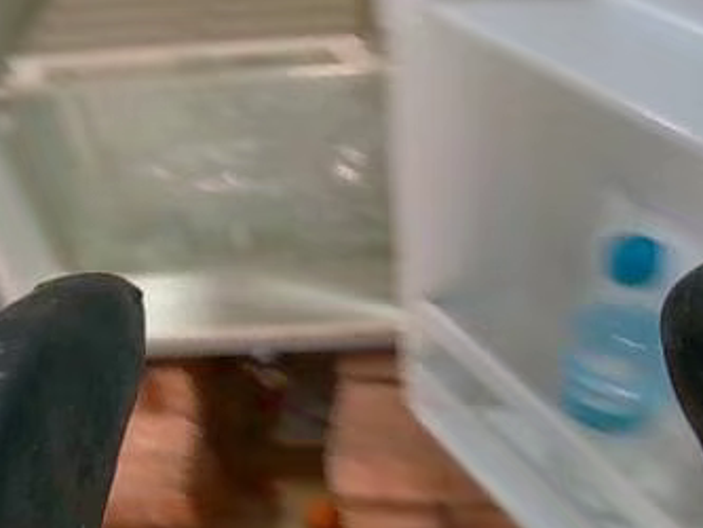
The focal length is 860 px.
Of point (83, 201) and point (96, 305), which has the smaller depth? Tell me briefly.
Of point (83, 201) and point (96, 305), the shallower in depth is point (96, 305).
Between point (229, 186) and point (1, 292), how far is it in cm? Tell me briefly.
Straight-line distance, point (1, 292) to point (229, 186): 22.8 cm.
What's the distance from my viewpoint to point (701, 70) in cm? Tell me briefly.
Point (701, 70) lies at roughly 36.4 cm from the camera.
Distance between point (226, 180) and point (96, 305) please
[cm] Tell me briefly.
In the real scene, point (226, 180) and point (96, 305) are separated by 73.3 cm, point to point.
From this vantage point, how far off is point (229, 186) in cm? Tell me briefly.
Along the camera's viewing axis, point (229, 186) is 81.5 cm out.
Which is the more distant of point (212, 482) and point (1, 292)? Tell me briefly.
Seen from the camera, of point (212, 482) and point (1, 292) the further one is point (212, 482).
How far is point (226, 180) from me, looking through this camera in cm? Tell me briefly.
Point (226, 180) lies at roughly 81.1 cm from the camera.
